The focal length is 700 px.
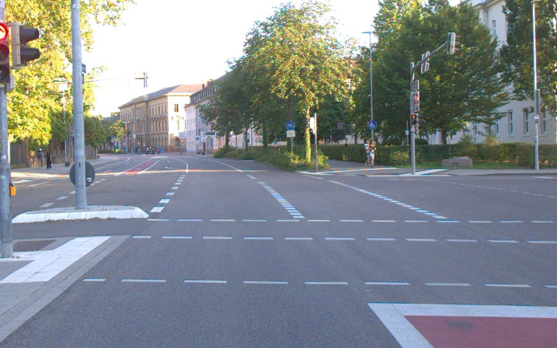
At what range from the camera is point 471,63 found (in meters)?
45.2

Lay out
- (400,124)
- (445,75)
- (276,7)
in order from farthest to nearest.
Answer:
(400,124) > (276,7) > (445,75)

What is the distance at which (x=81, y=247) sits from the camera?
1063 cm

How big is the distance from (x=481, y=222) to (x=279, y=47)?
2933 centimetres

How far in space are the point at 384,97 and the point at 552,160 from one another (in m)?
11.9

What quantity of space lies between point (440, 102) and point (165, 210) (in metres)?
32.1

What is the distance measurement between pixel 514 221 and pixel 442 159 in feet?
91.5

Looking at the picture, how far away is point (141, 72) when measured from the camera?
40.9 m

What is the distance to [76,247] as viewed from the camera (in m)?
10.6

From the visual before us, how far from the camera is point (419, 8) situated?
47812 mm

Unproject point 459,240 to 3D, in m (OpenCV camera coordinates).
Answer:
(3.06, 1.07, 12.13)

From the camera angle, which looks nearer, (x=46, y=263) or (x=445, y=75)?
(x=46, y=263)

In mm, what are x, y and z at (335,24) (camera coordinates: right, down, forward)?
(3642, -9159, 44941)

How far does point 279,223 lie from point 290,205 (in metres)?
4.23

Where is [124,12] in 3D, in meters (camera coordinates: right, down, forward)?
(-9.23, -9.26, 41.39)

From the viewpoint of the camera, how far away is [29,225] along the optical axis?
14731mm

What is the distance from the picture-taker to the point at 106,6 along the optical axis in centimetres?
4160

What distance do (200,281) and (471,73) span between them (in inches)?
1588

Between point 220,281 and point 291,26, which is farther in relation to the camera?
point 291,26

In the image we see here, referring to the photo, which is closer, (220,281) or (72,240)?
(220,281)

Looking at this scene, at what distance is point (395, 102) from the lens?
4549 centimetres

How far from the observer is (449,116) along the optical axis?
4557 cm

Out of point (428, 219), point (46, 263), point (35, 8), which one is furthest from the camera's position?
point (35, 8)
